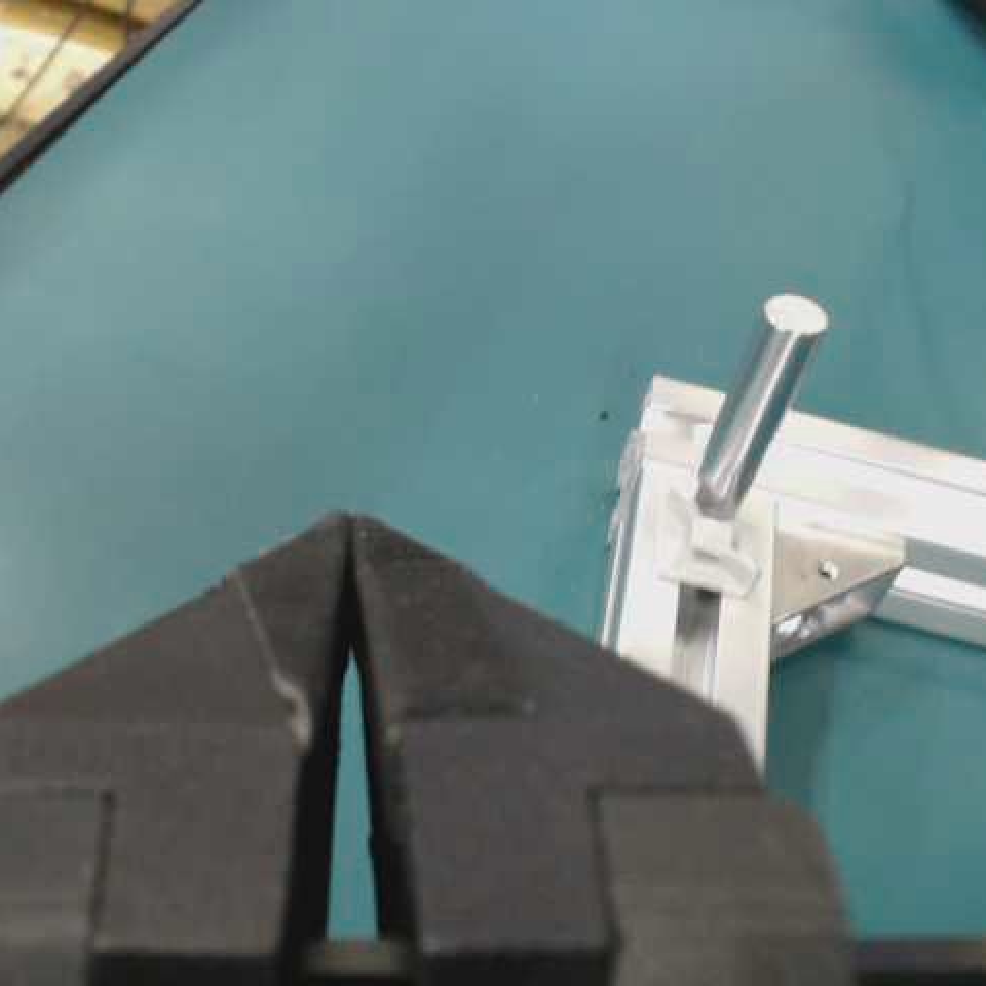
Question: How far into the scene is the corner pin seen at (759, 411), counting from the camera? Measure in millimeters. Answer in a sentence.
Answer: The estimated depth of the corner pin seen at (759, 411) from the camera is 254 mm.

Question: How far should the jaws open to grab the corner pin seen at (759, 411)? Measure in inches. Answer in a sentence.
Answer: The corner pin seen at (759, 411) measures 0.4 in across.

